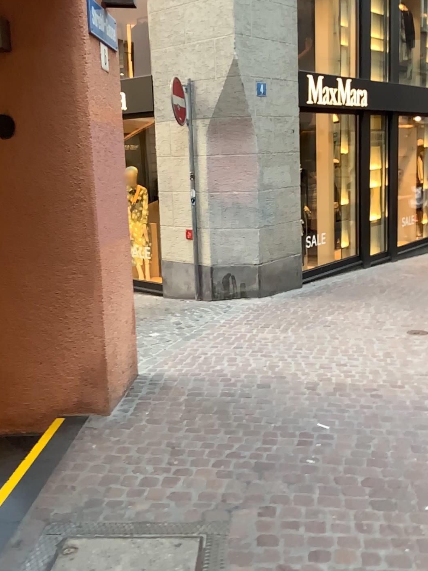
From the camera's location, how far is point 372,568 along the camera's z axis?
238 cm

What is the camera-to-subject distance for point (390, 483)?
9.90 ft

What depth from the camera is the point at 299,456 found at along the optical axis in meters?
3.34

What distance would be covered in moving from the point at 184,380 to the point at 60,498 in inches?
71.6

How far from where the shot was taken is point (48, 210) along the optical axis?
146 inches

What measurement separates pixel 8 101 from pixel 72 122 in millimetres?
371

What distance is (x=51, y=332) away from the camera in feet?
12.7

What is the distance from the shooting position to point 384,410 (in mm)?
3963

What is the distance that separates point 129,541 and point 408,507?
1172mm

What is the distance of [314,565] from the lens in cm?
241

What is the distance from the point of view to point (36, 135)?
363cm

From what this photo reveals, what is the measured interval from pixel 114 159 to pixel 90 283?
827 millimetres

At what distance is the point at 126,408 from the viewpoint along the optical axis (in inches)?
161

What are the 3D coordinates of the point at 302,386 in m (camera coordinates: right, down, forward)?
(0.61, 0.69, 4.46)

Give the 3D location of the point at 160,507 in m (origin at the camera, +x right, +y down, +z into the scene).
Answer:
(-0.23, 0.95, 2.84)

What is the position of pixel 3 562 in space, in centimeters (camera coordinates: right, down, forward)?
(-78, 102, 247)
